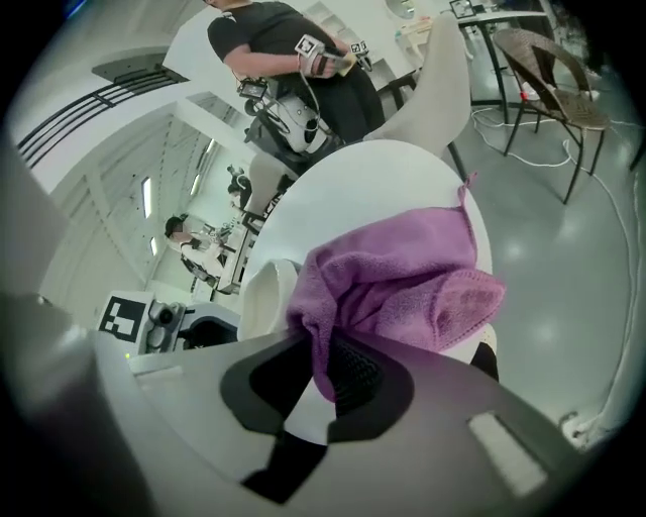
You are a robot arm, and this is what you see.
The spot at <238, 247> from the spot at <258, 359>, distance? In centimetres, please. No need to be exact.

180 centimetres

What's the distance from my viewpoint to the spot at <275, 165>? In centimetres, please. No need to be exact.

90 centimetres

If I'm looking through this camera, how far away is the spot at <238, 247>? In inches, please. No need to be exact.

63 inches

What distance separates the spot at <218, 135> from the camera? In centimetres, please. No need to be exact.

193 centimetres

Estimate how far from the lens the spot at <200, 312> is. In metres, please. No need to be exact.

0.15 metres

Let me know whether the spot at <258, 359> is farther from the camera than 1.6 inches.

yes

